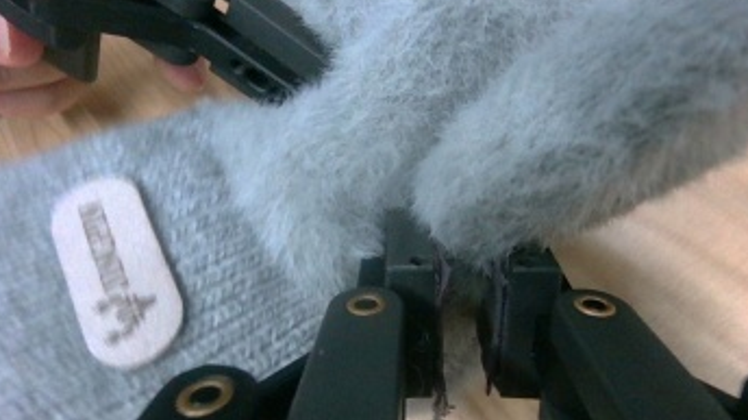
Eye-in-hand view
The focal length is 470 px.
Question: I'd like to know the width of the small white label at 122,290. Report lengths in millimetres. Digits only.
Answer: 35

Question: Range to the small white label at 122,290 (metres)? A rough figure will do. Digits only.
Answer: 0.15

